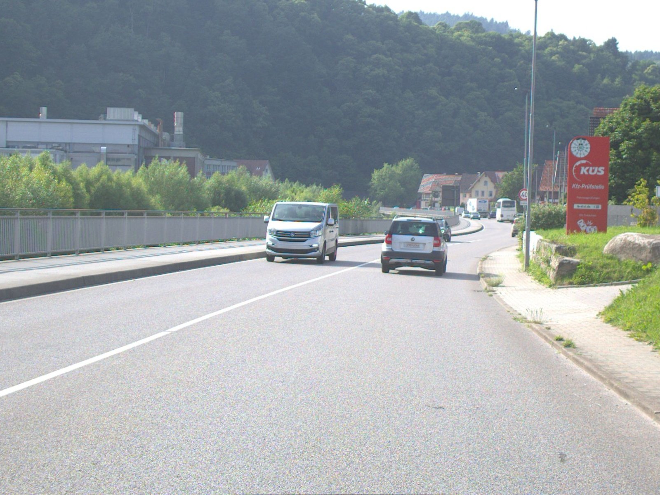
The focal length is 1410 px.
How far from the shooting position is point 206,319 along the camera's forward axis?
18743 mm

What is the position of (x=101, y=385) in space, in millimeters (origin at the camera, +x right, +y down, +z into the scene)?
(-1881, 1130, 11641)

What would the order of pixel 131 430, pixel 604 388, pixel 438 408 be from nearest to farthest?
pixel 131 430, pixel 438 408, pixel 604 388

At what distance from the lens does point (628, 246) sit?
32291 millimetres

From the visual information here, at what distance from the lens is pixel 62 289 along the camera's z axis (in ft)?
79.0

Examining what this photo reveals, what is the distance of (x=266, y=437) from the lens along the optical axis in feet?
30.6

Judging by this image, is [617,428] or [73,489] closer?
[73,489]

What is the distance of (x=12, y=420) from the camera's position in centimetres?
971

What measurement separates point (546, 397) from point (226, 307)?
31.1 feet

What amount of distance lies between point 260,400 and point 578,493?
13.0 ft

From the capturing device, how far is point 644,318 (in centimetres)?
1926

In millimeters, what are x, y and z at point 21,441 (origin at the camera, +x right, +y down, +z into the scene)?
(-1952, 1217, 8942)

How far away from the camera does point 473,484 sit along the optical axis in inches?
310

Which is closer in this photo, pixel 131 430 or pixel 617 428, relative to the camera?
pixel 131 430

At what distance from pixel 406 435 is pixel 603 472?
1.57m

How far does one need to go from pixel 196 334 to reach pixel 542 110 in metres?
26.5

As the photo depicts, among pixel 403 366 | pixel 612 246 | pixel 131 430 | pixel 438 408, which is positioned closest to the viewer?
pixel 131 430

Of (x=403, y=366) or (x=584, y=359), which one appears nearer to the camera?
(x=403, y=366)

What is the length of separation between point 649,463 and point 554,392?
3645 millimetres

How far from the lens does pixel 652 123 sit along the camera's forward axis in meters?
70.8

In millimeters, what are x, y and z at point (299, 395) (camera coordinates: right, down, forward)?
(-252, 1208, 11629)

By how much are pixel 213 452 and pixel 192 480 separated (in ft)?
2.91

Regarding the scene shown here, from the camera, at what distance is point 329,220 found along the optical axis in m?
45.3
